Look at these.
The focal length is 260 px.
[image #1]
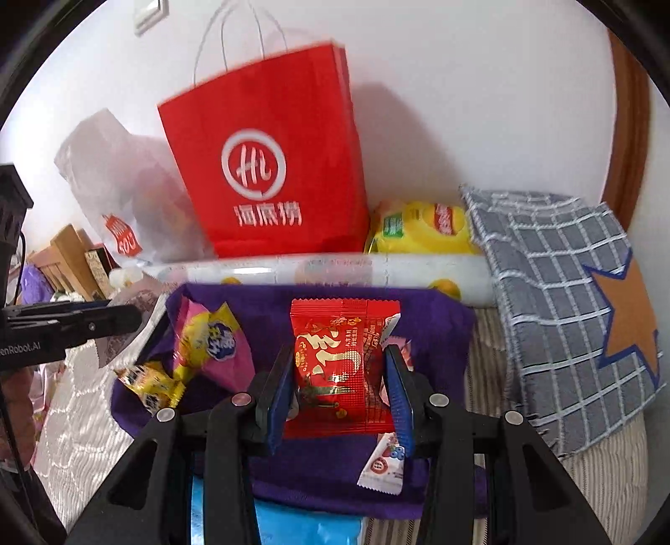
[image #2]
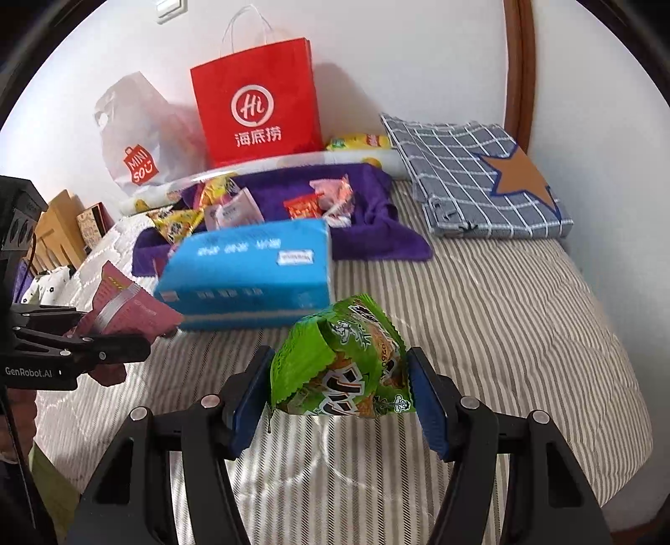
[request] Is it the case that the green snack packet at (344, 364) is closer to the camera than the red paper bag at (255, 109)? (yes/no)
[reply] Yes
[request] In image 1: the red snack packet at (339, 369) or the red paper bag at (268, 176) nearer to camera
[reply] The red snack packet
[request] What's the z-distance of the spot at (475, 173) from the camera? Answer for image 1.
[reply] 32.1 cm
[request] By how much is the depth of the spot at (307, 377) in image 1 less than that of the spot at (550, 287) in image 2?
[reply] 13.2 cm
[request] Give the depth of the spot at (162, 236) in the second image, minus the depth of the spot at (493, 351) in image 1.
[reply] 8.5 cm
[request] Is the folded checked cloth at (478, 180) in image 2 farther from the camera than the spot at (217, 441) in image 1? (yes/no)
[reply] Yes
